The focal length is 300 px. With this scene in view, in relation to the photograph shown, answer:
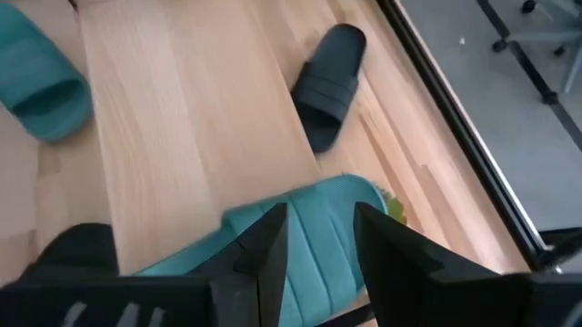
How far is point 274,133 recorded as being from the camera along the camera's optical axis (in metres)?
0.304

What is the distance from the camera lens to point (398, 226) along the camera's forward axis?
83mm

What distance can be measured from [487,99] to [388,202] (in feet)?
5.354

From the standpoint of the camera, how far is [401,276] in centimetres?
6.9

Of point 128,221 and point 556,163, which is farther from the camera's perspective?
point 556,163

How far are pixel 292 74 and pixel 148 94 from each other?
10.30 inches

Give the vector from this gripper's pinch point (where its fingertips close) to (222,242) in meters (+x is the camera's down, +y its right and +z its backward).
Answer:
(0.044, -0.070, -0.127)

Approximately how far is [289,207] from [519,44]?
2.202 meters

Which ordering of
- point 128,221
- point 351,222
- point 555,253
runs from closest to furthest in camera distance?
point 351,222 → point 128,221 → point 555,253

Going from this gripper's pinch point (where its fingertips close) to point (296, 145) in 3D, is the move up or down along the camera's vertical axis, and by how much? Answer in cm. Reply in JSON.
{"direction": "up", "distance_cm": 3.8}

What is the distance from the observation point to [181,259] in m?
0.231

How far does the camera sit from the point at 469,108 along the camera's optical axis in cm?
159.8

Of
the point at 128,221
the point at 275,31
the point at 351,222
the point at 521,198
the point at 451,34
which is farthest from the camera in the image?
the point at 451,34

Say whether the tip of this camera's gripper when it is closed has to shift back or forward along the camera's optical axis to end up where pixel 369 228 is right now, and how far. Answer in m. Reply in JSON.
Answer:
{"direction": "back", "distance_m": 0.022}

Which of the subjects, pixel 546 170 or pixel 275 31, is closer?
pixel 275 31

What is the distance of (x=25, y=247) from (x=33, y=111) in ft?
0.619

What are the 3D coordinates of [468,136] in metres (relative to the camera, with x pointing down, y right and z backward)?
(-0.046, 0.284, -0.483)

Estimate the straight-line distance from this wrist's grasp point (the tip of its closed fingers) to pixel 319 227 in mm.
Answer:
114

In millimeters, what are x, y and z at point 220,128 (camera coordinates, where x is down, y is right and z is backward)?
(-37, -78, -301)

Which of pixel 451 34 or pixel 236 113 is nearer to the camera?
pixel 236 113

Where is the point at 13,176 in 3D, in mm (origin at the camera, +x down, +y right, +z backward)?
(17, -397, -408)

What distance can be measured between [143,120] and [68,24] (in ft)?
1.177

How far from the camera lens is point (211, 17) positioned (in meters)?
0.344

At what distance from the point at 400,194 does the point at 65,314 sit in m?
0.456

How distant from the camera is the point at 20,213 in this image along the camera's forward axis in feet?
1.290

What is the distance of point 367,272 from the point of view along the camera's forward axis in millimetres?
90

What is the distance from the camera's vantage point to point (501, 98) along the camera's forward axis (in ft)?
5.375
